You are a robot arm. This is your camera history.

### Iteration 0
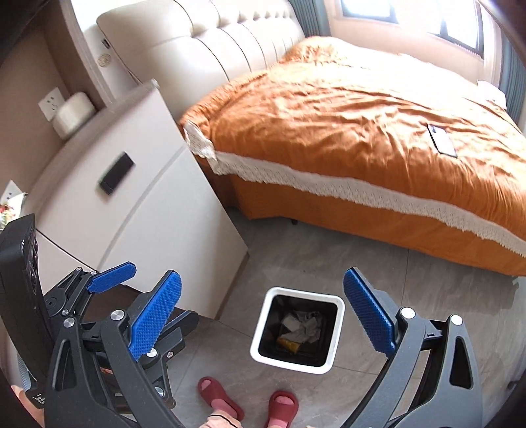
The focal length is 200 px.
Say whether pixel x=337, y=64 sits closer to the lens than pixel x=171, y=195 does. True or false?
false
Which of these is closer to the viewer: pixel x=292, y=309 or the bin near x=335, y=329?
the bin near x=335, y=329
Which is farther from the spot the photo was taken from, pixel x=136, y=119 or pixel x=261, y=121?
pixel x=261, y=121
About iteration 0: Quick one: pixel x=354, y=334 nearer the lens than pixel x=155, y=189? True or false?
false

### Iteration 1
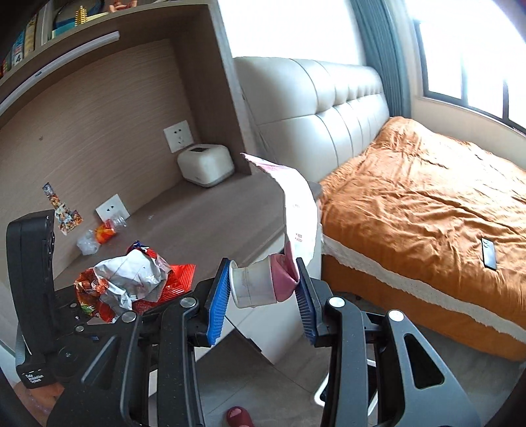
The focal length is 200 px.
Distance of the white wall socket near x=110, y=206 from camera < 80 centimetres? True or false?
true
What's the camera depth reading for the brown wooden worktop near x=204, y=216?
43 centimetres

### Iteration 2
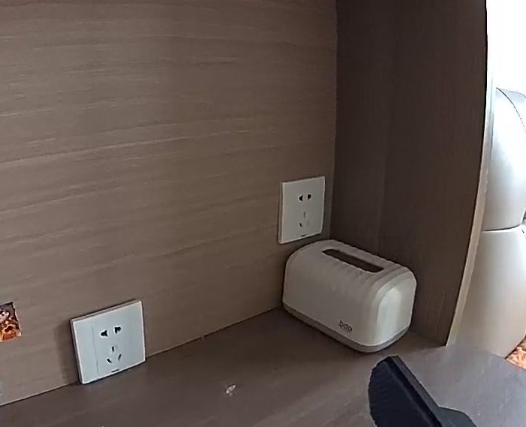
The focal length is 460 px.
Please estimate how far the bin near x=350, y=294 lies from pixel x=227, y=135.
24 centimetres
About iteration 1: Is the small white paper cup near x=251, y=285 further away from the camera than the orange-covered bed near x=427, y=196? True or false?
false
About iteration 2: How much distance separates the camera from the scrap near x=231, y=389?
48 centimetres
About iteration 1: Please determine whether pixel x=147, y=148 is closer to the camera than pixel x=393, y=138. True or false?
true
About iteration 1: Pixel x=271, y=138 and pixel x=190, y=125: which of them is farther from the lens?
pixel x=271, y=138
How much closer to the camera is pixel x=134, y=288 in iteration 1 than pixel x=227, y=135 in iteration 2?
37 centimetres
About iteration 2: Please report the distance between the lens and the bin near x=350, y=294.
56 centimetres
